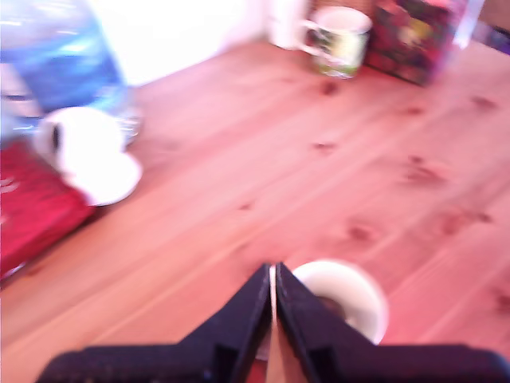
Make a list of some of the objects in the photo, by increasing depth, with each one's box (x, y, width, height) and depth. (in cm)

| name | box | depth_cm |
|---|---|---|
| white cylindrical container | [292, 260, 97, 85] | 29.3 |
| clear plastic water bottle | [0, 0, 141, 142] | 39.5 |
| white cylindrical container | [33, 107, 110, 99] | 39.6 |
| red box | [0, 141, 94, 137] | 40.5 |
| clear plastic water bottle | [0, 99, 25, 50] | 48.5 |
| white green printed mug | [298, 6, 74, 72] | 56.5 |
| dark red floral box | [366, 0, 102, 85] | 56.5 |
| white cylindrical container | [453, 0, 31, 49] | 60.7 |
| white cylindrical container | [269, 0, 40, 50] | 66.9 |

